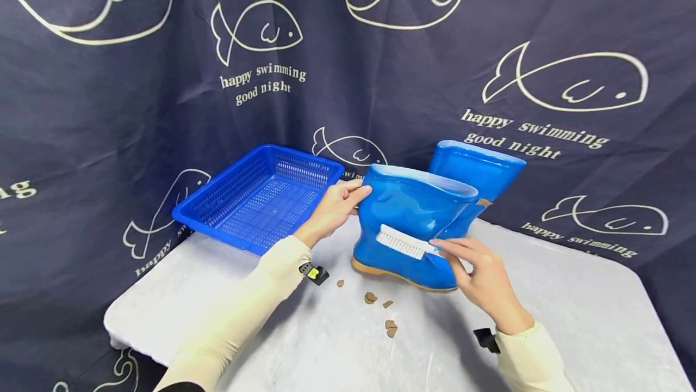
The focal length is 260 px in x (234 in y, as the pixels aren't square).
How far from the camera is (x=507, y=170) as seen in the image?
48.2 cm

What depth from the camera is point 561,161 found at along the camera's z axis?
0.525 m

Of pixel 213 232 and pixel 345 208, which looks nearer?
pixel 345 208

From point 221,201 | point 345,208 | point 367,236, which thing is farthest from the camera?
point 221,201

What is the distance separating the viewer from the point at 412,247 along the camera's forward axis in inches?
16.21

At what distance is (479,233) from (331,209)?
46.2 cm

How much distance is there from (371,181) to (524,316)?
0.292 metres

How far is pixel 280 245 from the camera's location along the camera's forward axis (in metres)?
0.387

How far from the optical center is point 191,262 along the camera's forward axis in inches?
22.04

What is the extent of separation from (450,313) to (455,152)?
13.73 inches

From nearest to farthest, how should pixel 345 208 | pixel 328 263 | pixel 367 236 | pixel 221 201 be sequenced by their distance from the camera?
pixel 345 208 < pixel 367 236 < pixel 328 263 < pixel 221 201

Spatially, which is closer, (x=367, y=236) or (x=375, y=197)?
(x=375, y=197)

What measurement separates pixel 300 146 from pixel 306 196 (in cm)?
17.1

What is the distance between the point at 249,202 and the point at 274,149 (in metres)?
0.183

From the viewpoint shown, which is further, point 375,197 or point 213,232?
point 213,232

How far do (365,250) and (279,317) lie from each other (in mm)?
212

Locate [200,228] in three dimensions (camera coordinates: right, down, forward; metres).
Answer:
(-0.282, 0.072, 0.511)

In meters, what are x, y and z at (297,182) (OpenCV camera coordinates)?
(-0.132, -0.044, 0.765)

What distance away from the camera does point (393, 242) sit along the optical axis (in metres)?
0.413

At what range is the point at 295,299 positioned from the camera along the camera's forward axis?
1.654 ft

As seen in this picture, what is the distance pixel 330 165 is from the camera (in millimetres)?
704

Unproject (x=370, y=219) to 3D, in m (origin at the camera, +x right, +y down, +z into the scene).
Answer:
(0.051, 0.047, 0.453)

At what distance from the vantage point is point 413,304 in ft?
1.686
